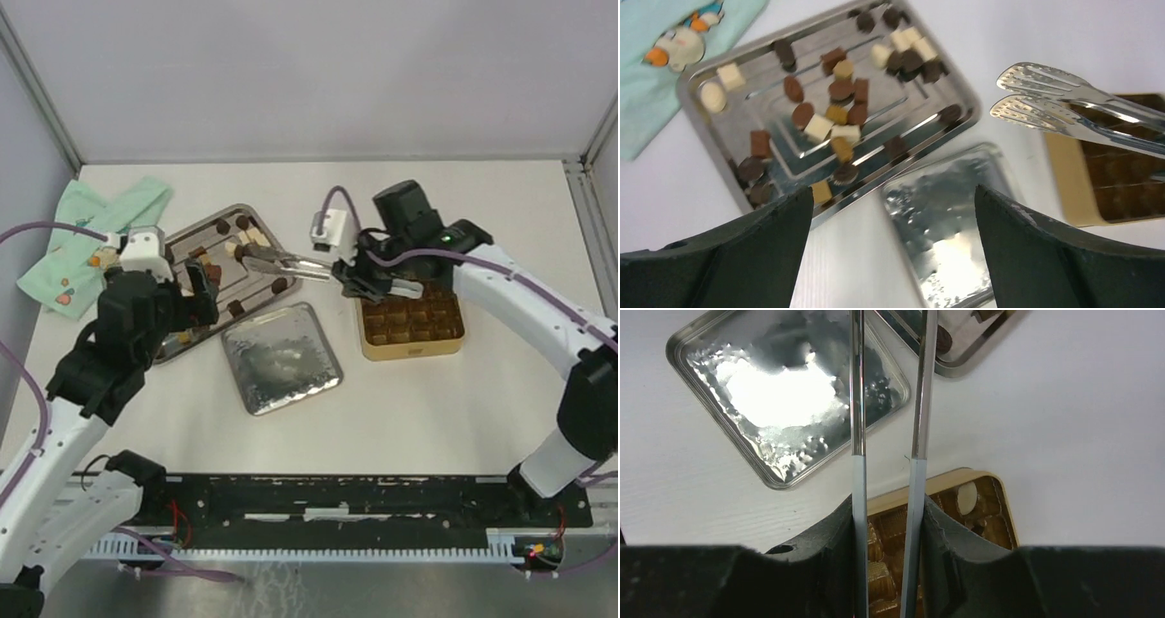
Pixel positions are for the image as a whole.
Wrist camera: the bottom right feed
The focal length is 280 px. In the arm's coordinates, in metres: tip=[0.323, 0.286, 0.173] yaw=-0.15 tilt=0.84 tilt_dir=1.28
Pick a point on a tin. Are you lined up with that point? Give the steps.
Tin: pixel (954, 478)
Going straight down, the gripper lands at: (867, 471)
Gap right in the image ≈ 0.085 m
Gap up in the image ≈ -0.004 m
Image right, in the arm's axes = (cos(yaw), sin(yaw)) = (cos(-0.15), sin(-0.15)) = (0.989, -0.149)
Image up, in the arm's axes = (-sin(yaw), cos(yaw)) = (0.149, 0.989)
Move = gap right × image right + gap up × image up = 0.085 × (0.989, -0.149) + (-0.004) × (0.149, 0.989) = (0.083, -0.017) m
Goal = tip + move = (0.323, 0.286) + (0.083, -0.017) = (0.406, 0.269) m
Distance to move = √(0.083² + (-0.017)²) = 0.085 m
Lined up (within 0.02 m)? 0.085 ≥ 0.02, so no
